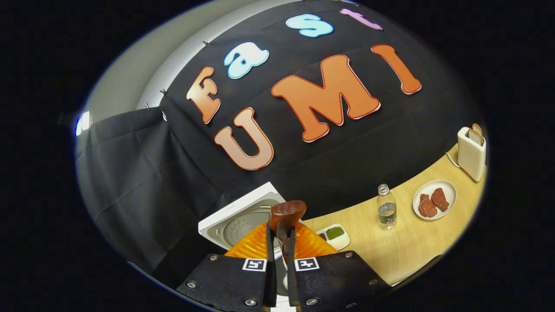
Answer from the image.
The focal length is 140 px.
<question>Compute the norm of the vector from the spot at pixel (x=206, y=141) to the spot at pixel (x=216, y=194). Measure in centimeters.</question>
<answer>38.3cm</answer>
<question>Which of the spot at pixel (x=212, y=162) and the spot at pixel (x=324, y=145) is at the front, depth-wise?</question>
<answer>The spot at pixel (x=324, y=145)</answer>
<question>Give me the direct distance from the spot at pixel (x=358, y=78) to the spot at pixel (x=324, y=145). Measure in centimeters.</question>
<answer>35.0cm</answer>
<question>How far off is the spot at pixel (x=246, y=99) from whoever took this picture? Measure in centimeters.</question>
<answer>56.4cm</answer>
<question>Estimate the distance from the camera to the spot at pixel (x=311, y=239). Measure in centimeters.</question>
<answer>9.4cm</answer>
